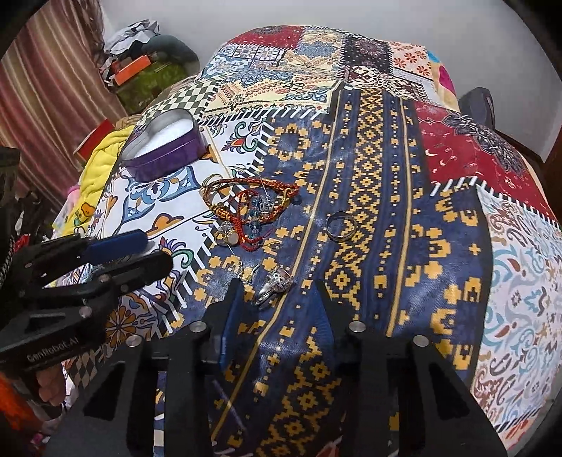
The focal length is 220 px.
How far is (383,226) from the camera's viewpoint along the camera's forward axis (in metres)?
0.126

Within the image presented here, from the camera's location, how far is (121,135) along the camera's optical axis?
0.439 meters

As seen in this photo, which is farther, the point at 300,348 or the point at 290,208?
the point at 290,208

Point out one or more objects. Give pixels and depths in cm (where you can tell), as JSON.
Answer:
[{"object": "silver charm", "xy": [276, 287], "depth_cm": 13.1}, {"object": "patterned quilt", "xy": [368, 176], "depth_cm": 16.3}, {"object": "plain ring", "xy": [340, 225]}]

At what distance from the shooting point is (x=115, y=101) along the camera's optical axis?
1.175m

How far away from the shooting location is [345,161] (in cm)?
17.6

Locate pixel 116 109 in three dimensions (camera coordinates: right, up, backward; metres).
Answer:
(-1.306, 1.021, -1.225)

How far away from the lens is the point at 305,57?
450 mm

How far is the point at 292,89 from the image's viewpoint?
0.222 meters

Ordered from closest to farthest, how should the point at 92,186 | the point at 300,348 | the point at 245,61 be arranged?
the point at 300,348 < the point at 92,186 < the point at 245,61

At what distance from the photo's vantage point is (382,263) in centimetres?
10.3

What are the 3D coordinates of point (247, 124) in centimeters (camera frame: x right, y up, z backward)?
(-2.9, 11.7, -21.6)

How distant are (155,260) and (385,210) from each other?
6.10 inches

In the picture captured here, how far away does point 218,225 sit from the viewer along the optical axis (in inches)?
6.47

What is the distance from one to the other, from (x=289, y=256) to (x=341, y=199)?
60 mm

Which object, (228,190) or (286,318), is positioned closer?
(286,318)

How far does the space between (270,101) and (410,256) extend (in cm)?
20.6

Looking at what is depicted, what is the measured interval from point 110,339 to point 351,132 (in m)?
0.264
